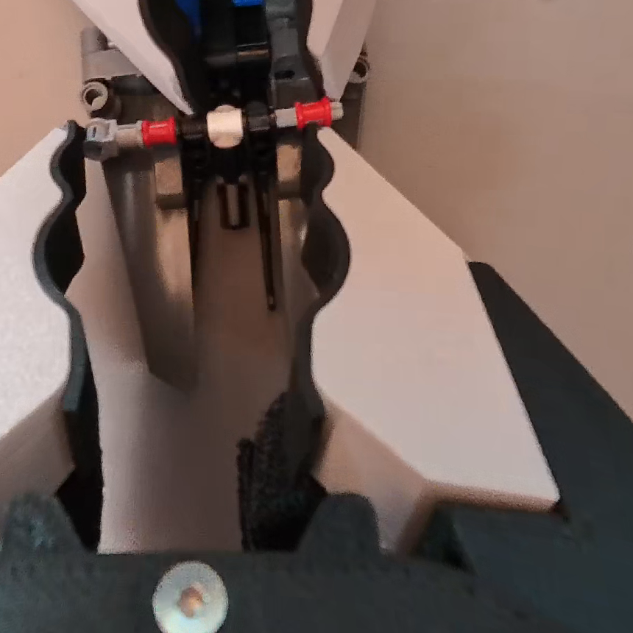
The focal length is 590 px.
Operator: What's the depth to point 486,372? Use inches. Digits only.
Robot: 3.2
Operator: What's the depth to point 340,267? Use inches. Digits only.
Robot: 3.8
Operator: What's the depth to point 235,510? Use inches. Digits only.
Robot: 7.0
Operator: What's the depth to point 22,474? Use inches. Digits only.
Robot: 2.6
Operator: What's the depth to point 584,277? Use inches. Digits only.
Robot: 7.1
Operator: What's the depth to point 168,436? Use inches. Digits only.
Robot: 6.7
